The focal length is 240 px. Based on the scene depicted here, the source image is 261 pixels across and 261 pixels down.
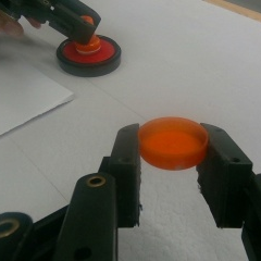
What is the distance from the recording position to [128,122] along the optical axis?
0.206 m

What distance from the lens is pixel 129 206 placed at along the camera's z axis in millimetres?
73

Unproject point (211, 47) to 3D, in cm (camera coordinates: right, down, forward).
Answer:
(10.5, -10.8, 29.9)

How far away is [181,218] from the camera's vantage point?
149 millimetres

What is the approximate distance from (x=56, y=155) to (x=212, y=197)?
0.130 metres

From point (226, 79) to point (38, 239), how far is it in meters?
0.243

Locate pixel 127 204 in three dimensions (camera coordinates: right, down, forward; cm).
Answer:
(-0.1, 2.3, 7.3)

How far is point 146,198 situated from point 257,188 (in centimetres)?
10.1

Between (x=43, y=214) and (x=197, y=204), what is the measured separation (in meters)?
0.098

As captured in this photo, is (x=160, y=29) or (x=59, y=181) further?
(x=160, y=29)

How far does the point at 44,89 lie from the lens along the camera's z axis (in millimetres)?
232

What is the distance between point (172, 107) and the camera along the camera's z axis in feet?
0.719

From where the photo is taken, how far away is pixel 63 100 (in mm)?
221

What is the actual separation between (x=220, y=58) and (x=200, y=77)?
5.4 cm

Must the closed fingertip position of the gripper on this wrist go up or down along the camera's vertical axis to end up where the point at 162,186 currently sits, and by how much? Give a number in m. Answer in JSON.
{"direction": "down", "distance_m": 0.033}

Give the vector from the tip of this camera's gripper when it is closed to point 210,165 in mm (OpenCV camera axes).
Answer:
(11, 6, -28)

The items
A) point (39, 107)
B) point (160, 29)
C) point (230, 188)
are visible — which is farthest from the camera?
point (160, 29)

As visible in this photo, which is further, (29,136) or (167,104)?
(167,104)

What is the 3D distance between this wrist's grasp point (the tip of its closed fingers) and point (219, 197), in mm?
41

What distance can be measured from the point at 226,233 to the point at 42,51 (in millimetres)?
260

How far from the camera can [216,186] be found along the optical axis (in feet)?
0.255

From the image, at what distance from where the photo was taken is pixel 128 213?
0.074 metres

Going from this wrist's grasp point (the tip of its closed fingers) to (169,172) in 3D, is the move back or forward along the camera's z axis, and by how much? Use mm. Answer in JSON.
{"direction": "forward", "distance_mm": 60}

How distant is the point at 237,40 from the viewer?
313 millimetres

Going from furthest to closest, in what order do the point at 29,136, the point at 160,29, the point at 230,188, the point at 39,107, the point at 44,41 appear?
the point at 160,29 > the point at 44,41 > the point at 39,107 > the point at 29,136 > the point at 230,188

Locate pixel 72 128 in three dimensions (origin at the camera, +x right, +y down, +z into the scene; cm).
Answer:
(-4.7, -0.1, 19.8)
